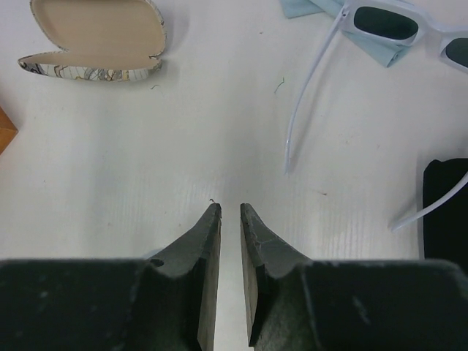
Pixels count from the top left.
The distance separating the case near (111, 40) from the fingertips is 0.276 m.
The range from the camera to the light-blue cloth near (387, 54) is 0.245 m.
